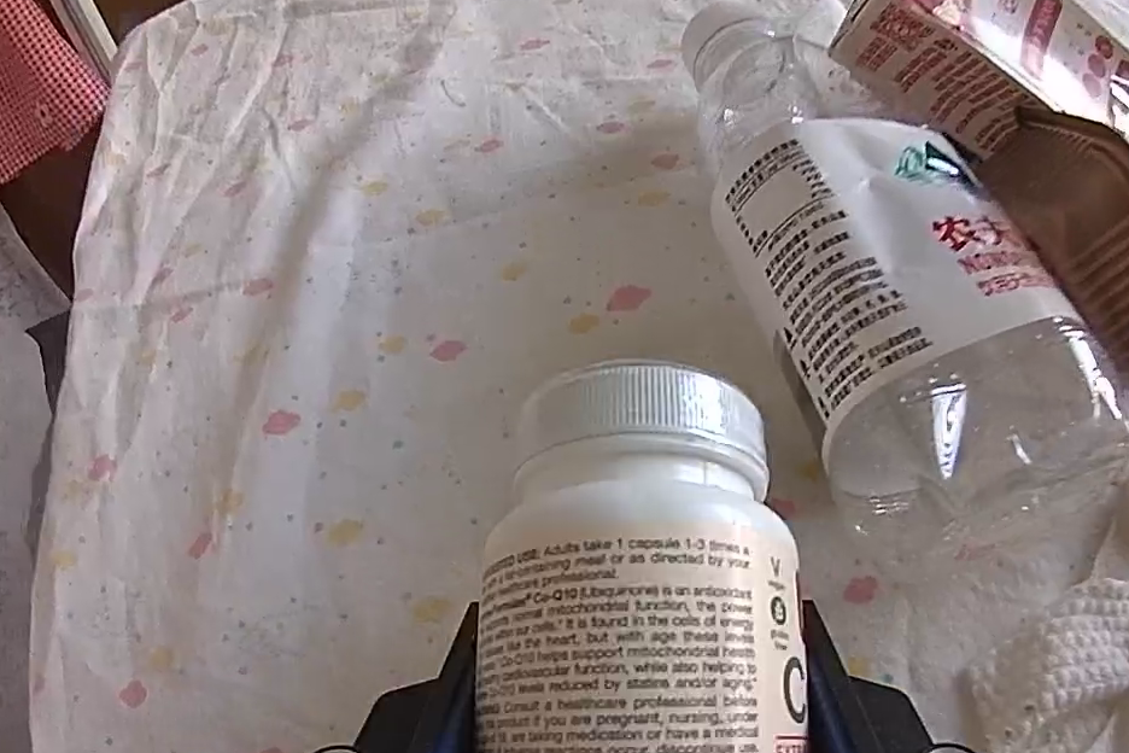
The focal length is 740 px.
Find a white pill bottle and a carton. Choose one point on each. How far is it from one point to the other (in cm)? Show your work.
White pill bottle: at (639, 690), depth ~ 8.2 cm
Carton: at (999, 27), depth ~ 15.8 cm
Offset in the image plane ~ 17.2 cm
Depth offset = 15.8 - 8.2 = 7.6 cm
Straight-line distance = sqrt(offset in the image plane**2 + depth offset**2) = sqrt(17.2**2 + 7.6**2) = 18.8 cm
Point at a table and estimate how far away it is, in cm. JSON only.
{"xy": [347, 279], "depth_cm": 20.5}
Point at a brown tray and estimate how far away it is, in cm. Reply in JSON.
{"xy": [1109, 243], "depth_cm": 12.6}
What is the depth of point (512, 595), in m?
0.094
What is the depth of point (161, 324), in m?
0.205
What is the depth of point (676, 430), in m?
0.102
